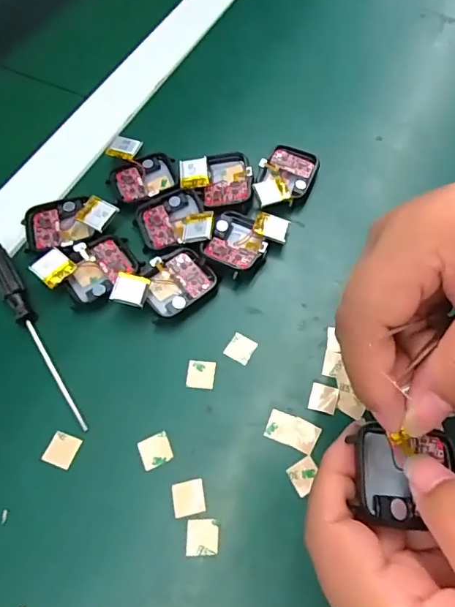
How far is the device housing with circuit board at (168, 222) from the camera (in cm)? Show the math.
Edges: (140, 233), (202, 207)
True size: about 4.5 cm
Size in the image = sqrt((202 - 140)^2 + (233 - 207)^2) = 67 px
Focal length: about 480 px
Depth = focal length * true size / size in the image = 480 * 4.5 / 67 = 32.2 cm
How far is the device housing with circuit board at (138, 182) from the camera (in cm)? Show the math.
Edges: (109, 184), (175, 169)
True size: about 4.7 cm
Size in the image = sqrt((175 - 109)^2 + (184 - 169)^2) = 68 px
Depth = focal length * true size / size in the image = 480 * 4.7 / 68 = 33.2 cm
